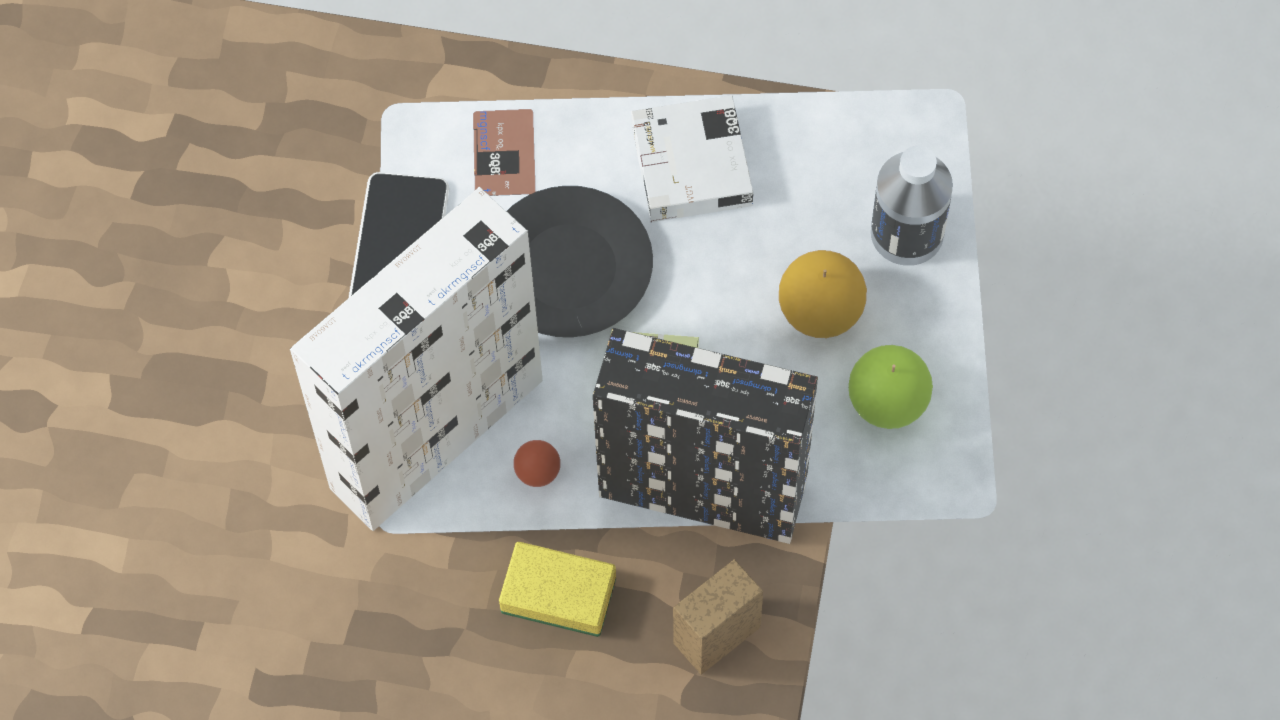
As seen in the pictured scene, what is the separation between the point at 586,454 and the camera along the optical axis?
2507 mm

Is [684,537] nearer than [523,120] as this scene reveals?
Yes

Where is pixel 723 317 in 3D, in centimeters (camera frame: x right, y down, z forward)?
(7.2, -3.7, 255.8)

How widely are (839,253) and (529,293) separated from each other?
11.97 inches

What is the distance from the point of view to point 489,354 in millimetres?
2397

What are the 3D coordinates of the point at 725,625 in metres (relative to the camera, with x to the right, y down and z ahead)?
(0.068, 0.212, 2.360)

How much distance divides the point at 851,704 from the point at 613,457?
3.507ft

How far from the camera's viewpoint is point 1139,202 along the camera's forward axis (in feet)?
11.975

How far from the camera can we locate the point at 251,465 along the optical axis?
2.506m

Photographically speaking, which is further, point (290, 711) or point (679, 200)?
point (679, 200)

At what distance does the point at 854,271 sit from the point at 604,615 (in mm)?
363

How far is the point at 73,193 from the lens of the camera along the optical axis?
2.616 m

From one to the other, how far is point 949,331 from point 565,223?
13.73 inches

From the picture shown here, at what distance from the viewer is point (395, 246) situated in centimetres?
258.1

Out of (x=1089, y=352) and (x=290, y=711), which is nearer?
(x=290, y=711)

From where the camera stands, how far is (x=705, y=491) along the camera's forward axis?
241.4 cm

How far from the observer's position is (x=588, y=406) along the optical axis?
8.284ft
